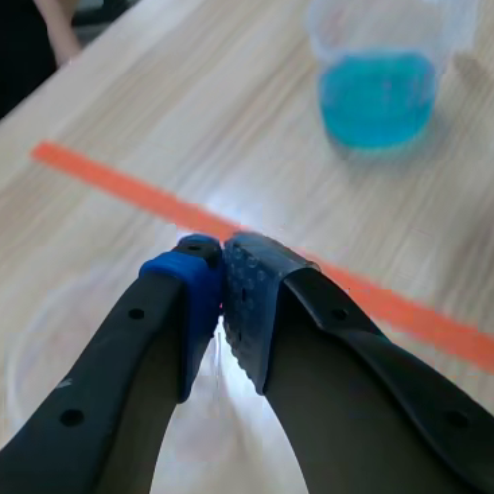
Estimate how far from the lens the empty cup seen at (47, 345) is. A rough figure will do. -> 249 millimetres
Check whether the width of the blue cup seen at (378, 85) is under 40 millimetres. -> No
Estimate how far from the lens the blue cup seen at (378, 85) is. A rough figure will do. -> 319 millimetres
